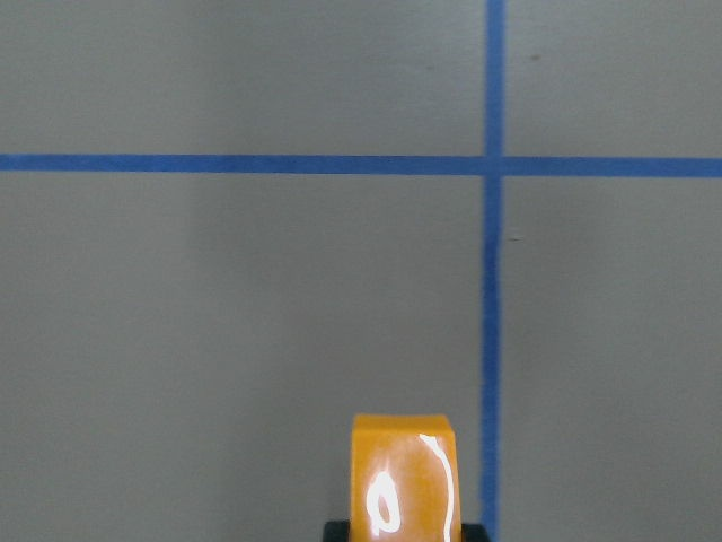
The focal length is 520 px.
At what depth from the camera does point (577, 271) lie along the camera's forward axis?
27.1 centimetres

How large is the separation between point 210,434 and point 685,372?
252 mm

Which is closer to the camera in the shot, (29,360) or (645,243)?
(645,243)

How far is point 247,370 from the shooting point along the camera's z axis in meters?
0.285

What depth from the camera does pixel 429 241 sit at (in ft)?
0.910

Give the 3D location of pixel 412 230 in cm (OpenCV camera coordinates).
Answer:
(2.7, -2.0, 27.8)

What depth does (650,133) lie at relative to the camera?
268 mm

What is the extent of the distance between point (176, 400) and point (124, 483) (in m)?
0.056

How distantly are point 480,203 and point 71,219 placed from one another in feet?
0.747

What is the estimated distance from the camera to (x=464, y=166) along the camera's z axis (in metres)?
0.276

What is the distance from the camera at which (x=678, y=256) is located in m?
0.267

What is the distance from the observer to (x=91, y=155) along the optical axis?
0.964 feet

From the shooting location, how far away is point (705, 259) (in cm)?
26.6

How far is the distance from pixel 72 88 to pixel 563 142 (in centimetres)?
27.3

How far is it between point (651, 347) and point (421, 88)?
18.0cm

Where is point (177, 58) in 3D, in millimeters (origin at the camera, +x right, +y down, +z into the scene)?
(-103, -118, 290)

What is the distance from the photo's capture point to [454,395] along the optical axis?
0.276 metres

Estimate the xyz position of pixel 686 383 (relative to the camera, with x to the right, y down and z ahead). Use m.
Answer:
(0.166, 0.058, 0.266)

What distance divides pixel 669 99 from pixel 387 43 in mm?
149

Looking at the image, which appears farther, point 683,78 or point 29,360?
point 29,360
